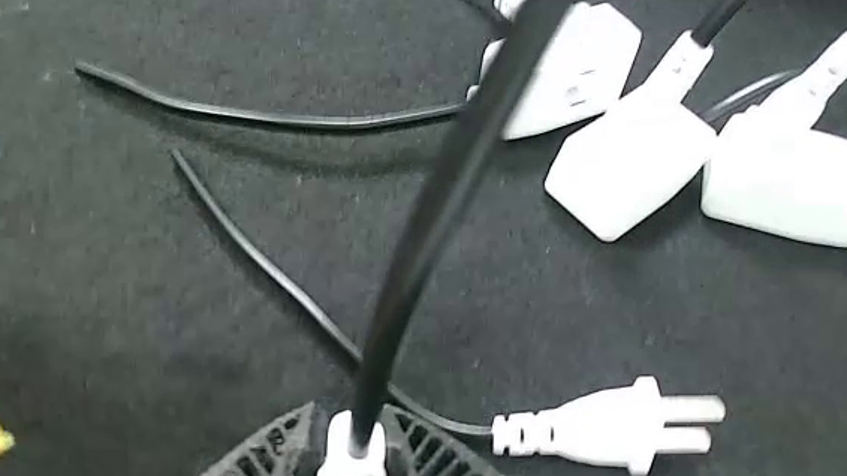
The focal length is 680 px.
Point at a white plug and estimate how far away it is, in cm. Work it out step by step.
Location: (612, 427)
Edge pixels: (540, 454), (723, 404)
Apparent size = sqrt((723 - 540)^2 + (454 - 404)^2) = 190 px
Physical size ≈ 4.4 cm
Distance from the camera = focal length * physical size / apparent size = 680 * 4.4 / 190 = 15.7 cm
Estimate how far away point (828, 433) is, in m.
0.18
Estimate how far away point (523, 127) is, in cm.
22.1
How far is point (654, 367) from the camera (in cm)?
18.7
